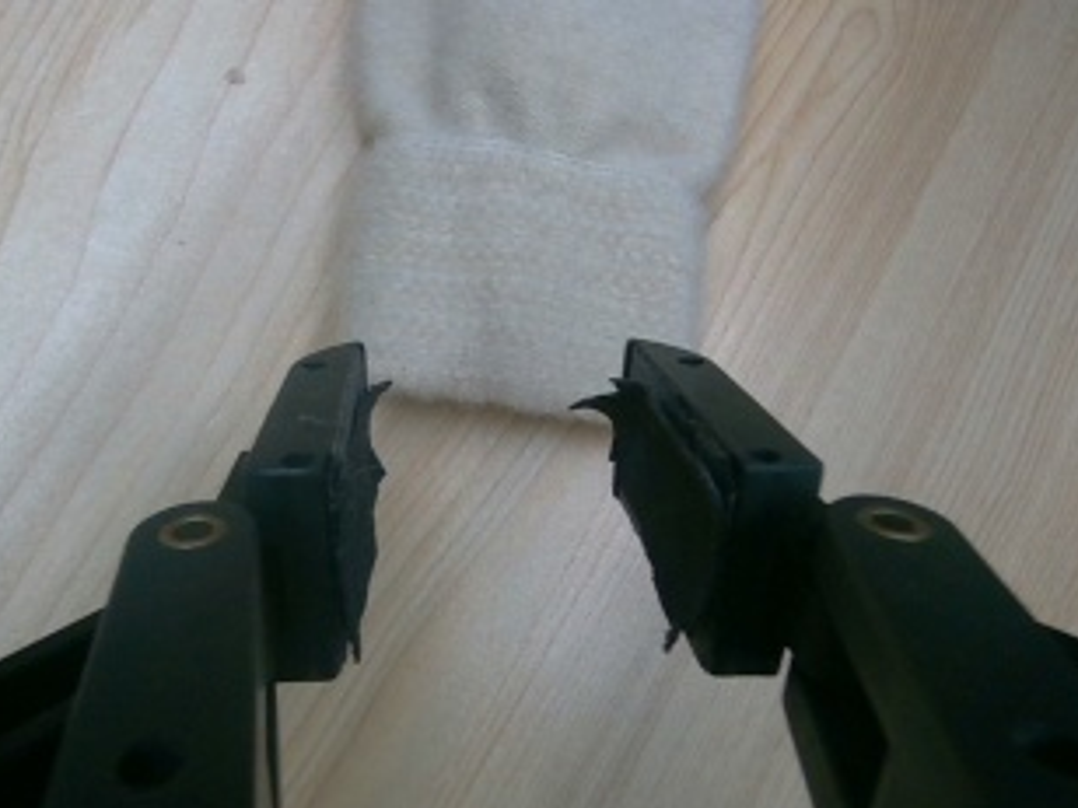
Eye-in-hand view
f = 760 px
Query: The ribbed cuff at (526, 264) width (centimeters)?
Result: roughly 8.1 cm
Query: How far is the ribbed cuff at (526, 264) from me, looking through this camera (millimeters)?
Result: roughly 169 mm
